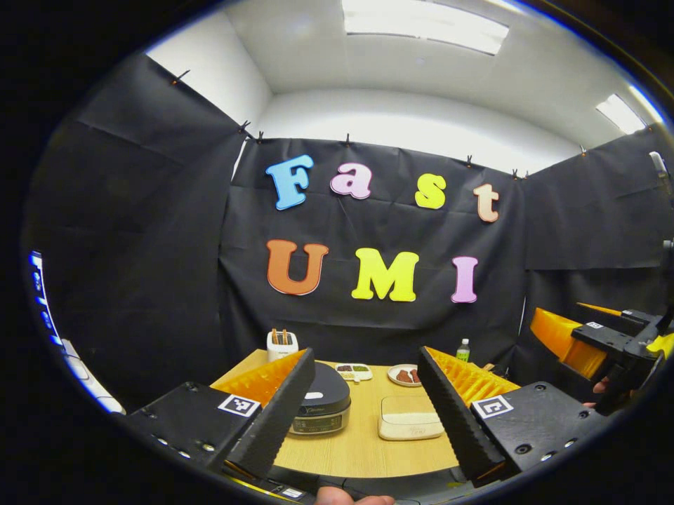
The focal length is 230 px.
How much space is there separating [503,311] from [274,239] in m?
1.322

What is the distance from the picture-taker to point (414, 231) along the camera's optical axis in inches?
44.46

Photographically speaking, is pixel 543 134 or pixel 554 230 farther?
pixel 543 134

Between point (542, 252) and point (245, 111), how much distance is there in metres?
2.633

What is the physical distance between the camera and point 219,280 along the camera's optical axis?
1113 mm

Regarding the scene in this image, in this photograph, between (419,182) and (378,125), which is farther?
(378,125)

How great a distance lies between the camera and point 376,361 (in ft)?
3.505

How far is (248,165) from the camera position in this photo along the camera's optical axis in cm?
121.1

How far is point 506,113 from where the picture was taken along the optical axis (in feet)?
4.550

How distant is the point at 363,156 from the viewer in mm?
1206

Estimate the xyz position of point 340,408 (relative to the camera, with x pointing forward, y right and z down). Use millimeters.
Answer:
(373, -11, 379)

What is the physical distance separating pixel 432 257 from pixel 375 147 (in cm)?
80.8

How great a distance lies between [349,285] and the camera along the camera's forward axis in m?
1.139

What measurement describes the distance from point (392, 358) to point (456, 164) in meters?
1.350

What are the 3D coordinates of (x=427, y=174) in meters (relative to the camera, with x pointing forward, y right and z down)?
(1.155, 0.507, -0.525)

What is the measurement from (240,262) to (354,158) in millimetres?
925

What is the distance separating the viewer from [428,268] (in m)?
1.096

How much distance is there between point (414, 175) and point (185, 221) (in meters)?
1.246

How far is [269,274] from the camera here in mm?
1151

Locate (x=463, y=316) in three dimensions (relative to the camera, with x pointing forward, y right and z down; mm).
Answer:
(998, 655, 391)
